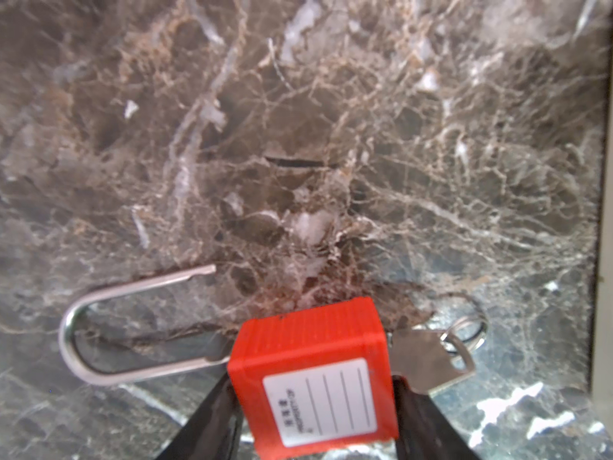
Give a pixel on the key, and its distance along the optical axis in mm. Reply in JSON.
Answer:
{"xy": [431, 362], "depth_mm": 85}

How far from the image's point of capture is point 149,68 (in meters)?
0.070

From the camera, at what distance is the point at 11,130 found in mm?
74

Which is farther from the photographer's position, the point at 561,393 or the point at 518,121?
the point at 561,393

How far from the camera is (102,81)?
7.1cm

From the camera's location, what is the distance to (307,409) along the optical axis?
0.253 feet

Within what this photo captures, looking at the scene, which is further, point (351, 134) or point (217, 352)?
point (217, 352)

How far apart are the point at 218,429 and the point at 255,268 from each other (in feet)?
0.137

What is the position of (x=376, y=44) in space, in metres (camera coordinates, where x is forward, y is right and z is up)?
(0.069, 0.019, 0.047)

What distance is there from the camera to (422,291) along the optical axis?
0.294ft

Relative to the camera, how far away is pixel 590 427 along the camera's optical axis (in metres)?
0.110

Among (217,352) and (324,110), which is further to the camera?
(217,352)

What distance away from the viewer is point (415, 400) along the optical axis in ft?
0.236

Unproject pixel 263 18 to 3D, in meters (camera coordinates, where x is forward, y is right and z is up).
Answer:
(0.067, -0.011, 0.051)

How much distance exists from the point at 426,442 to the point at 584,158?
9.2cm

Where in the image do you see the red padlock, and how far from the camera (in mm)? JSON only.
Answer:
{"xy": [307, 342], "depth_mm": 75}

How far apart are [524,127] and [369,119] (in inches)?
1.86

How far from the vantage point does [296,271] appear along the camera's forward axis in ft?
0.285
